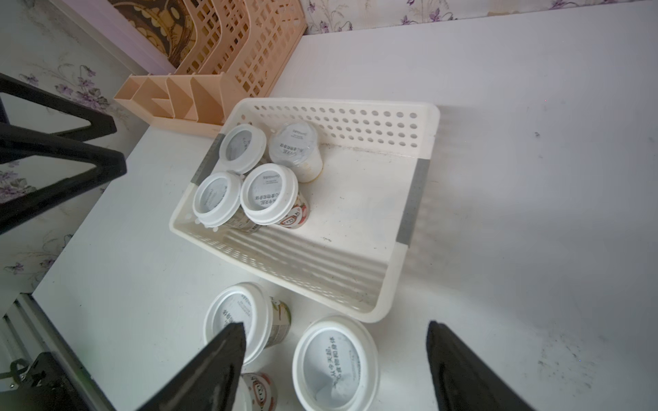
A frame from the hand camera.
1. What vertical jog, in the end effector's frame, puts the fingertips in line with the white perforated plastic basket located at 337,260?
Down 102 mm
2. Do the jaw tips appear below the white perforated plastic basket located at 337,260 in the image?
Yes
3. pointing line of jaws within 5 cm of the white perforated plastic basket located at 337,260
No
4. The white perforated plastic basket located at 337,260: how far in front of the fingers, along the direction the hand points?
169 mm
